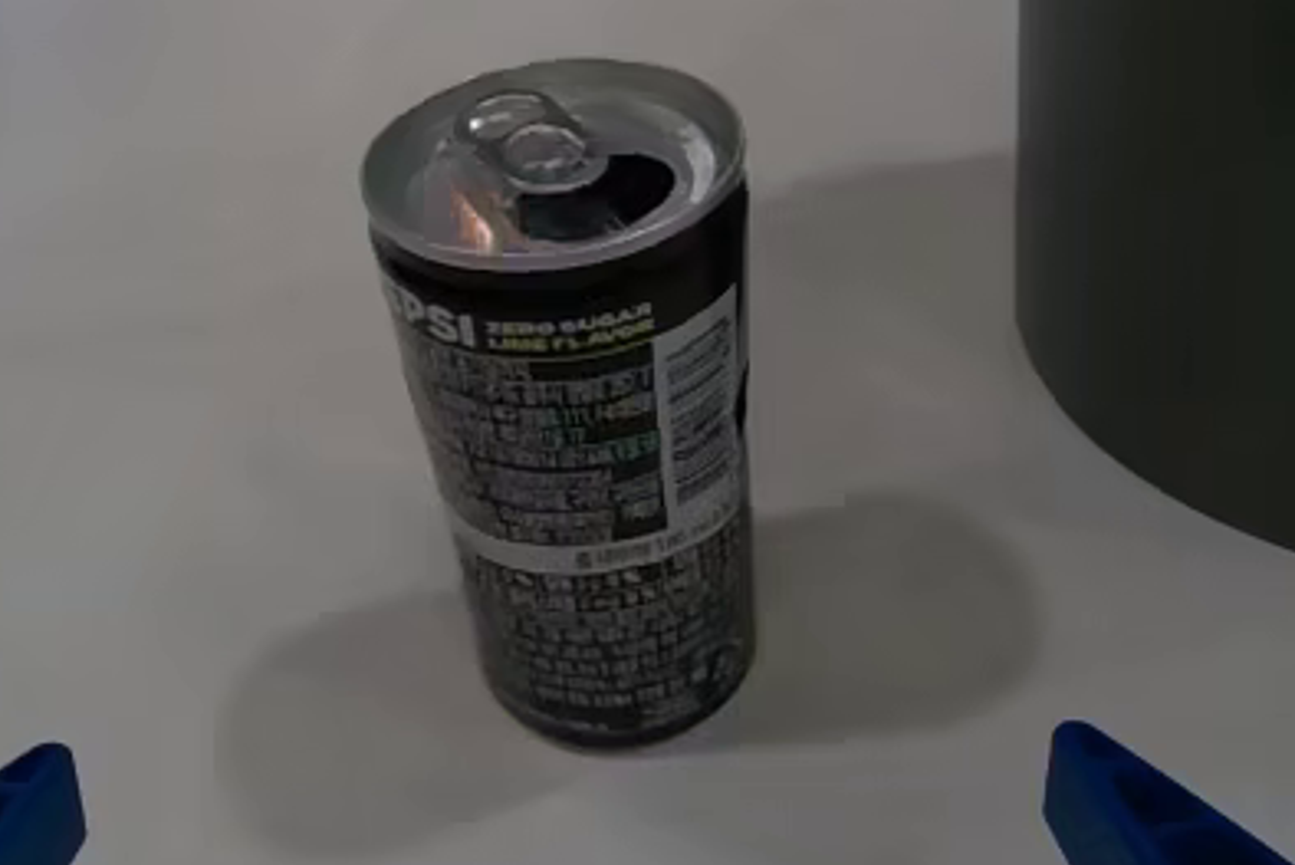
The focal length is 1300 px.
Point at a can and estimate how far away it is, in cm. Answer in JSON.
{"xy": [566, 419], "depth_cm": 17.3}
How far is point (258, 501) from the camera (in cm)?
28.2
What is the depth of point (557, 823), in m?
0.215
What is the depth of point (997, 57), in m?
0.393
